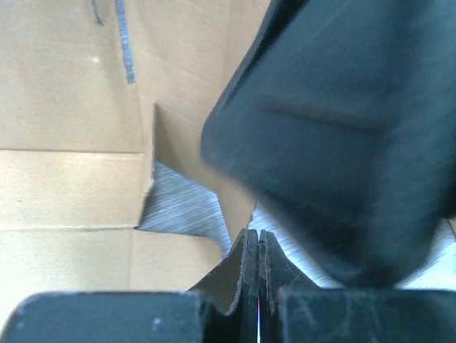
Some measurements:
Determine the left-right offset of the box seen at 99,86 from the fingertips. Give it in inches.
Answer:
left 4.9 inches
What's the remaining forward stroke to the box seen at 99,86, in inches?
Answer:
6.0 inches
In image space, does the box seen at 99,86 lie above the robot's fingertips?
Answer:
yes
